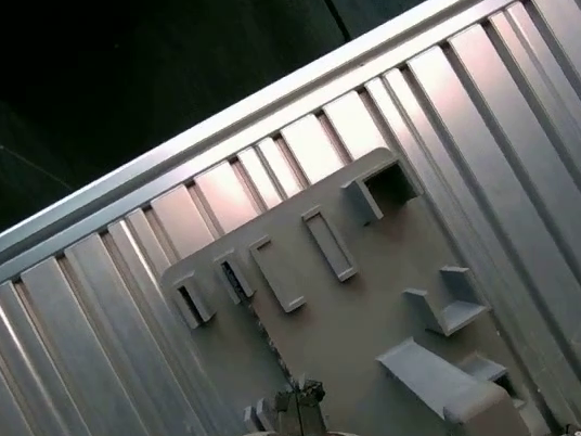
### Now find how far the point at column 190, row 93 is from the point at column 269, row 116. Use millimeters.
874 mm

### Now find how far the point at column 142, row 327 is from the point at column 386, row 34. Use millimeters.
308 mm

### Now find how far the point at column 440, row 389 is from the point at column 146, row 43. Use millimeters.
1183 mm

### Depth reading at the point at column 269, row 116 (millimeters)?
353 mm

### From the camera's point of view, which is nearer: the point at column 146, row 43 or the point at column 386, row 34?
the point at column 386, row 34

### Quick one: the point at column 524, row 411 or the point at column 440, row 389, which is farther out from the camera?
the point at column 524, row 411

